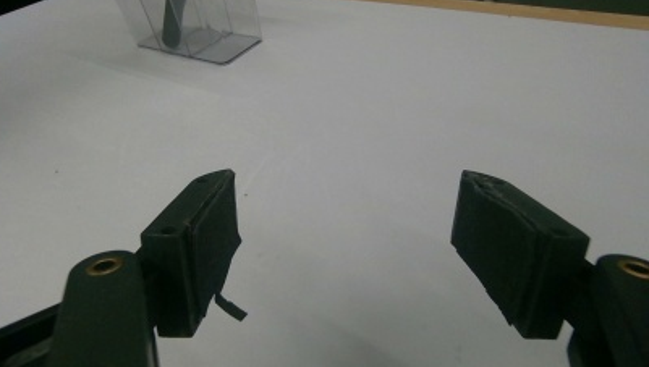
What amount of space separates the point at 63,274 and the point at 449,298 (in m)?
0.181

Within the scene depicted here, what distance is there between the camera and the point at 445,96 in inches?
9.69

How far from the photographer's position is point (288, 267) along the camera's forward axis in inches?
6.39

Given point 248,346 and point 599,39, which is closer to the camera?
point 248,346

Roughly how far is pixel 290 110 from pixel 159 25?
0.162 meters

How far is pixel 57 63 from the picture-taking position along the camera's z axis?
331 mm

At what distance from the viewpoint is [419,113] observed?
23.6cm

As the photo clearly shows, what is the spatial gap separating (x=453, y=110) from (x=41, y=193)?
0.264 meters

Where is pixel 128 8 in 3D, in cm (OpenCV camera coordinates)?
(-17.8, -15.9, 31.4)

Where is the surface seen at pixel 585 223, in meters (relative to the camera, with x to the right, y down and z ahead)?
(0.124, 0.019, 0.168)

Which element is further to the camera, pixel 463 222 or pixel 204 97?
pixel 204 97

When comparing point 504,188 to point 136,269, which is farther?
point 504,188

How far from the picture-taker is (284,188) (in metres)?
0.197

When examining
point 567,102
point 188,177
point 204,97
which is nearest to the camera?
point 188,177

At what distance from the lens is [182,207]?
0.259ft

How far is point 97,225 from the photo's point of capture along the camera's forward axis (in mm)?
188

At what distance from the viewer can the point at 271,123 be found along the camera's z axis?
24.1cm

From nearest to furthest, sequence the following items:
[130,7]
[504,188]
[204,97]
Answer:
[504,188], [204,97], [130,7]

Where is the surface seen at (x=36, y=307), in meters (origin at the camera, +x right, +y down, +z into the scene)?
(-0.132, 0.057, 0.156)

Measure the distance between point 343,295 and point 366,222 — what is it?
0.134 feet

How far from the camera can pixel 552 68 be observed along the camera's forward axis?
0.259m

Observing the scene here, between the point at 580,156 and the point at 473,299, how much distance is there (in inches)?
4.45

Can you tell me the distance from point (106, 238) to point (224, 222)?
12.8 centimetres
